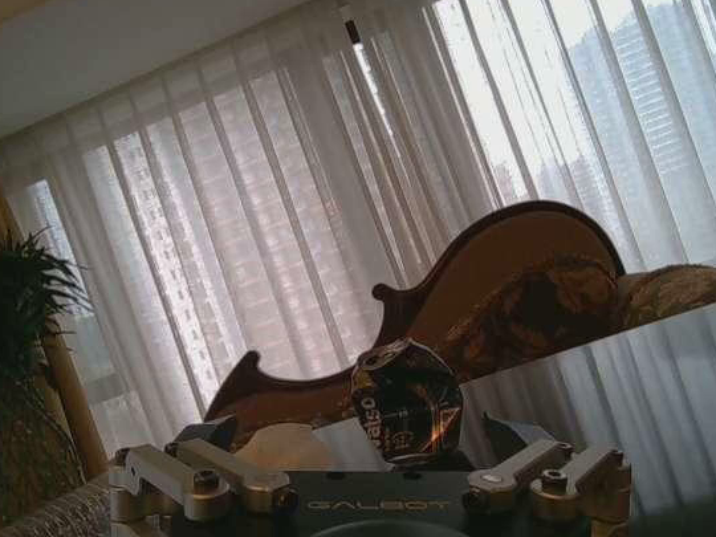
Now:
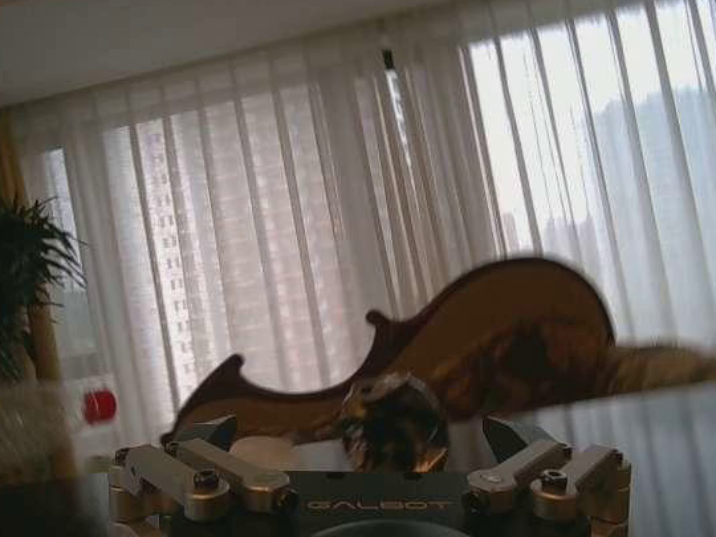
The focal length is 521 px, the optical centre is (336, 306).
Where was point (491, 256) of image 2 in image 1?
[487, 210]
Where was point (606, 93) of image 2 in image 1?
[578, 24]
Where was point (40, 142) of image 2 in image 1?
[23, 176]
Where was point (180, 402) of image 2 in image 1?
[205, 408]
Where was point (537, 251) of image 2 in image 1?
[533, 198]
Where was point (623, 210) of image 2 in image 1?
[614, 141]
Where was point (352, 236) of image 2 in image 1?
[345, 215]
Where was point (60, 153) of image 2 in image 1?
[44, 183]
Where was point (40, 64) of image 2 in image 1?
[8, 98]
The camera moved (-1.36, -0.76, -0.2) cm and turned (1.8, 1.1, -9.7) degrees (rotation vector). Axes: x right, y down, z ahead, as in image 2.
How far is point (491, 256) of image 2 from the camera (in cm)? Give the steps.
Match in image 1: (487, 210)
Lens distortion: small
Without the rotation = (487, 210) rotated by (-1.8, -1.1, 9.7) degrees = (488, 253)
Parallax in x = 488 - 491 = -3 px, too small to triangulate
Depth ~ 244.0 cm
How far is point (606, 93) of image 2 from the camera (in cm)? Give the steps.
Match in image 1: (578, 24)
Lens distortion: small
Without the rotation = (578, 24) rotated by (-1.8, -1.1, 9.7) degrees = (604, 90)
Parallax in y = 90 - 93 = -3 px, too small to triangulate
Depth ~ 239.7 cm
